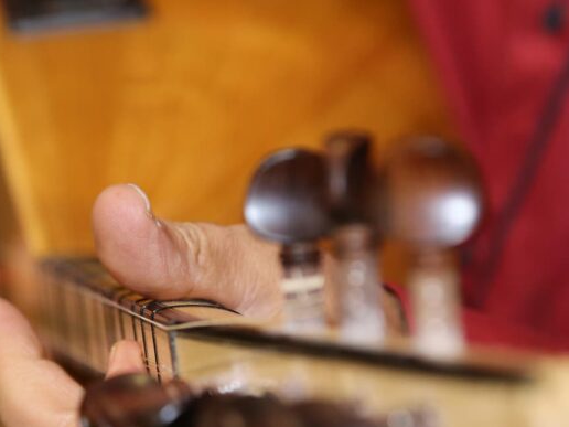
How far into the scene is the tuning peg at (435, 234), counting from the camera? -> It's 40.1 centimeters away.
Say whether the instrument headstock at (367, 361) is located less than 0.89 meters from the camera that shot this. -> Yes
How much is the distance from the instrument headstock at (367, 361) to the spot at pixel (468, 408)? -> Looks like 3.0 centimeters.
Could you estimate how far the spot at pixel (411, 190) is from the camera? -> It's 40.1 centimeters away.
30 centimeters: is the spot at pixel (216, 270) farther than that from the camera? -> Yes
